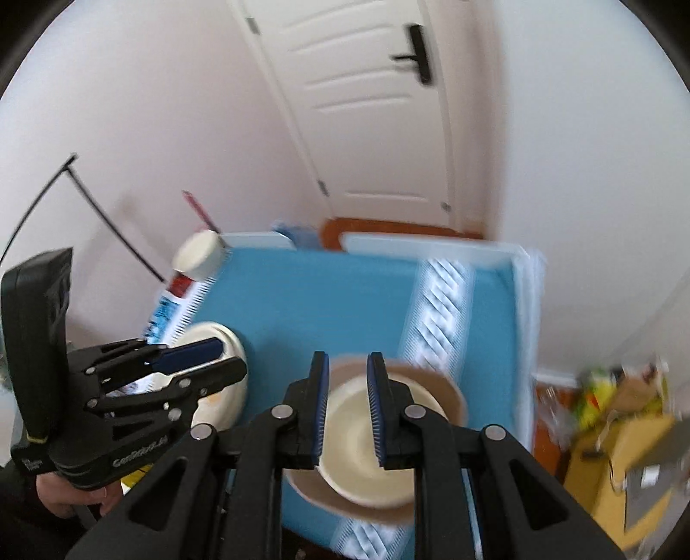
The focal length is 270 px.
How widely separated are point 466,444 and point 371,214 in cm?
146.0

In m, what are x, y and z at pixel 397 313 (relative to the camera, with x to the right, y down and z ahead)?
(0.063, 0.023, 0.307)

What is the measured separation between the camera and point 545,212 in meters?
0.329

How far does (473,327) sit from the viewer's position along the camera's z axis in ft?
0.879

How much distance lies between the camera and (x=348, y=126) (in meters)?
1.012

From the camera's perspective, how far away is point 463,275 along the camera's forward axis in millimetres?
308

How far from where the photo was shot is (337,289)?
0.351 metres

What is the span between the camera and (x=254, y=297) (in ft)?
1.262

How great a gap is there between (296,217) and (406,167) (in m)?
0.608

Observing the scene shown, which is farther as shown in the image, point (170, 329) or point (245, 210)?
point (245, 210)

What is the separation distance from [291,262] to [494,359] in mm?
312

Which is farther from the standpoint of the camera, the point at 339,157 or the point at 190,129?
the point at 339,157

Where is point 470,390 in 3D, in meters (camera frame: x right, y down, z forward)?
(0.128, 0.098, 0.232)

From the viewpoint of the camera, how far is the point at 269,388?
0.295 metres

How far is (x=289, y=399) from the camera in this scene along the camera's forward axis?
0.085 meters

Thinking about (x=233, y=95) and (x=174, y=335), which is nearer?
(x=174, y=335)

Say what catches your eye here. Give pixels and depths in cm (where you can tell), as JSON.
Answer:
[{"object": "cream bowl", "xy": [362, 487]}, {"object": "brown plate", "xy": [449, 388], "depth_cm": 18.8}]

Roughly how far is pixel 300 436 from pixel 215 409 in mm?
264
